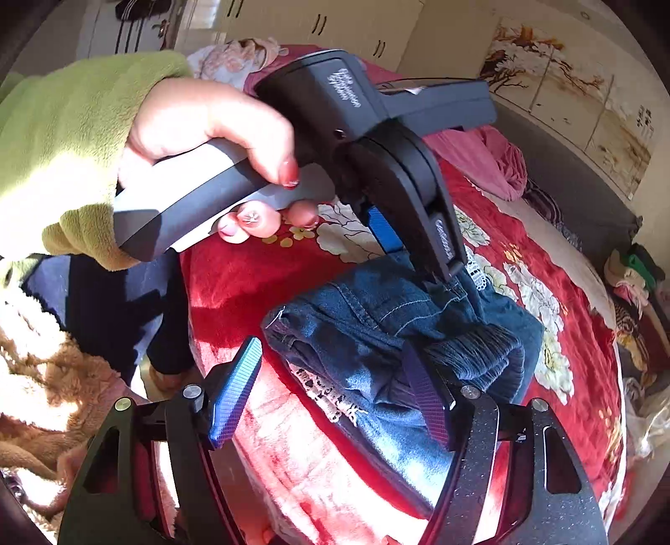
Kindly provide the distance between pixel (260, 69) and pixel (314, 369).
A. 123.8 cm B. 203.8 cm C. 75.2 cm

C

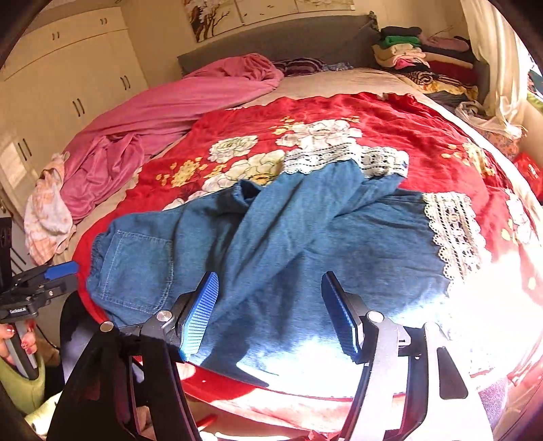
Kindly provide the distance between pixel (157, 261) and pixel (217, 388).
A. 16.5 cm B. 35.5 cm C. 76.3 cm D. 7.7 cm

A

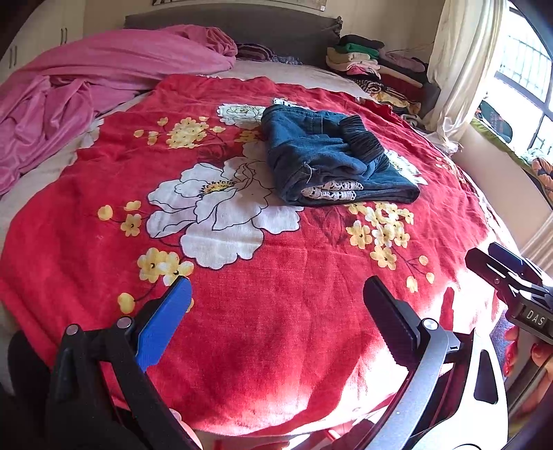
Kindly provide the distance between pixel (441, 230) and pixel (294, 37).
A. 209.6 cm B. 443.8 cm

A

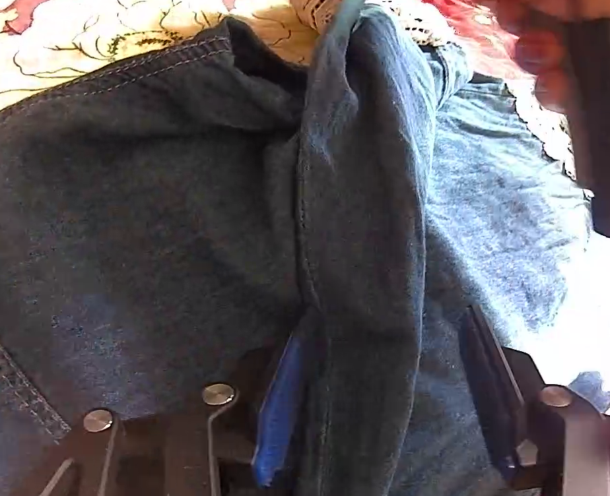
Kindly provide the distance between pixel (518, 256) and pixel (116, 325).
A. 43.8 cm B. 9.9 cm C. 16.3 cm D. 26.7 cm

C

